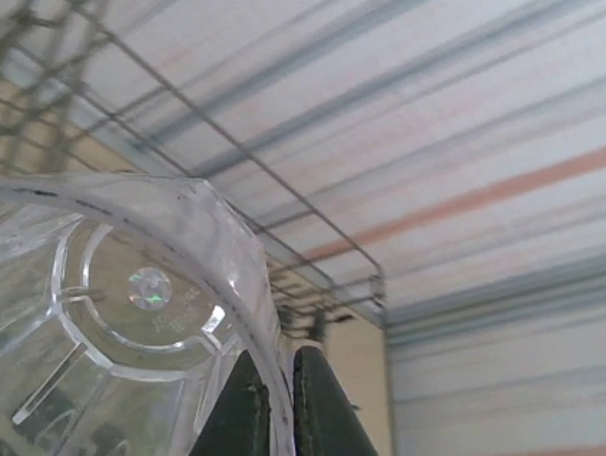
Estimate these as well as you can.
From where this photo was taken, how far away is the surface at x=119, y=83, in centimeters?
57.0 cm from the camera.

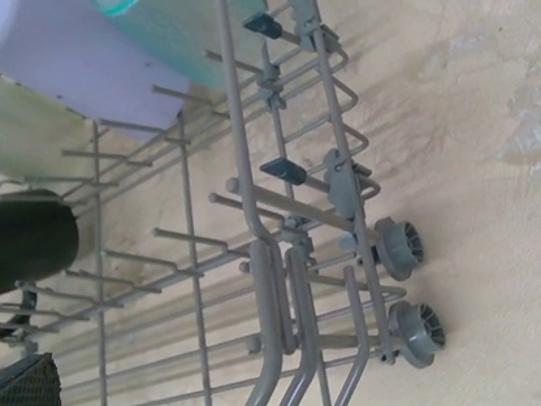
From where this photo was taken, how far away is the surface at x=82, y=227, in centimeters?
51.0 cm from the camera.

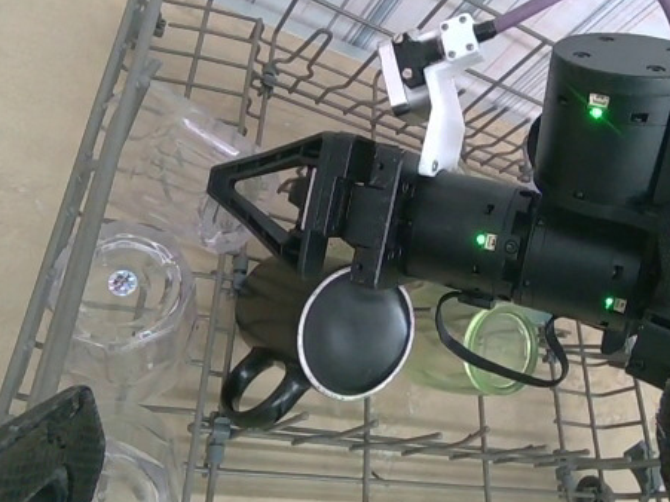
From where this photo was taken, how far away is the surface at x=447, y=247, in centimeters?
26.4 cm from the camera.

